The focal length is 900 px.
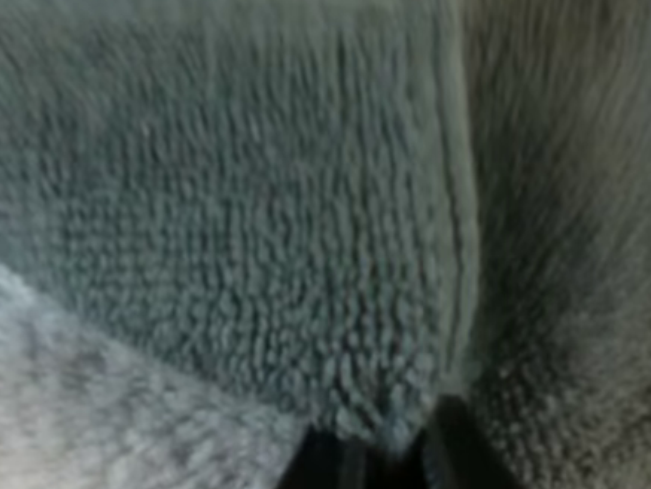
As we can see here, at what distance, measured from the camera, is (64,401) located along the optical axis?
5.25 inches

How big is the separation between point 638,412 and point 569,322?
1.6 cm

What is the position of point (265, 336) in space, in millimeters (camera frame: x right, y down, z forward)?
(-9, 13, 131)

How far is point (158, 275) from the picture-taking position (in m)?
0.133

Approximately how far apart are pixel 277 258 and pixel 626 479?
0.192 feet

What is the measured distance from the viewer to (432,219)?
0.131m

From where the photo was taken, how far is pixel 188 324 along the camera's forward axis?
13.2 cm

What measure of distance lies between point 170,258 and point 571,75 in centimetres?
6.6

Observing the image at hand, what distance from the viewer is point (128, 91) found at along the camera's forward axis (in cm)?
13.9

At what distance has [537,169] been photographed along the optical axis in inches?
5.27

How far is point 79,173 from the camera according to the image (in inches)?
5.38

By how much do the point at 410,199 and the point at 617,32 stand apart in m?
0.041

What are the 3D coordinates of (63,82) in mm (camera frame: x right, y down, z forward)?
(-40, -25, 139)

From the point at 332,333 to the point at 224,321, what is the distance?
0.63 inches

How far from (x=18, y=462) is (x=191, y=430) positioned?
0.082 ft

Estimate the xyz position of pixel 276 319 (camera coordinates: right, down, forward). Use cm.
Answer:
(-0.7, 1.1, 13.0)

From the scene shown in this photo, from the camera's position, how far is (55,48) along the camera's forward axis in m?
0.140

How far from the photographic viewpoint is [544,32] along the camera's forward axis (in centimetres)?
13.9
